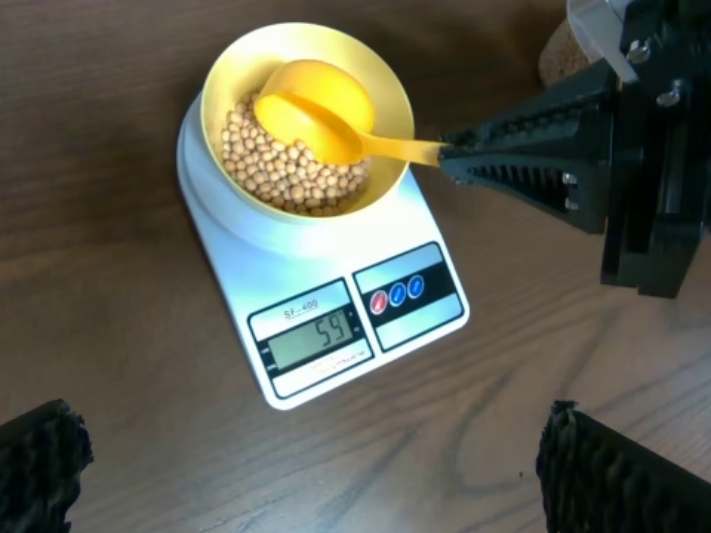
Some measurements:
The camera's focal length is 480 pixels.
L/R offset to the white scale at x=345, y=295 from the tips (cm)? Return JSON. Positive means right.
=> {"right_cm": 1.8}
Is the gripper more to the left than the pale yellow bowl at x=279, y=43 is? Return JSON.
=> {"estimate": false}
Tell me whether the jaws would still fall short of the pale yellow bowl at x=279, y=43 once pushed 10 cm along their axis. Return JSON.
=> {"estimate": true}
How far does the hand need to go straight ahead to be even with the white scale at x=345, y=295 (cm)? Return JSON.
=> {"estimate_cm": 19.8}
pointing at the yellow scoop at x=311, y=105: required horizontal and vertical move
Answer in cm. Return JSON. Use signs: + is right and up.
=> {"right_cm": -0.3, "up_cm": 3.9}
